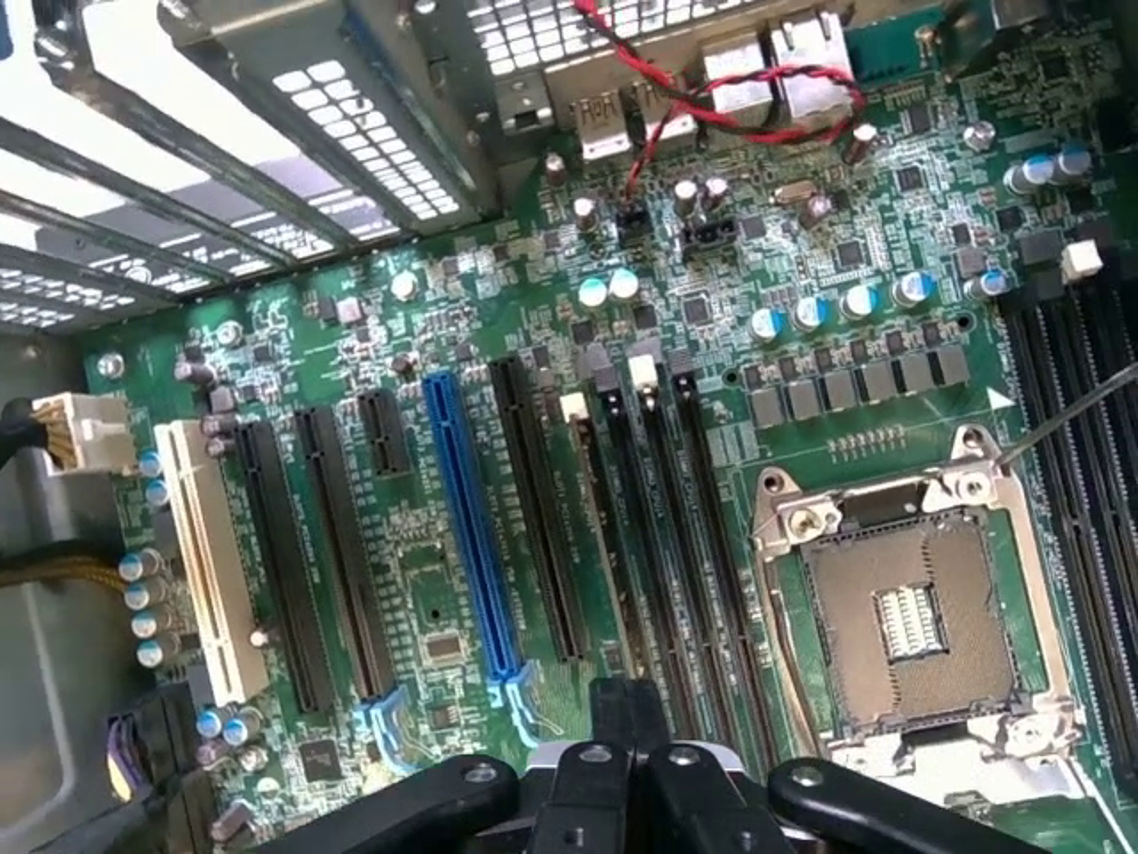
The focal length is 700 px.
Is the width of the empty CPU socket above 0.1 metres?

no

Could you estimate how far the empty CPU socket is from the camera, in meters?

It's 0.199 metres away.

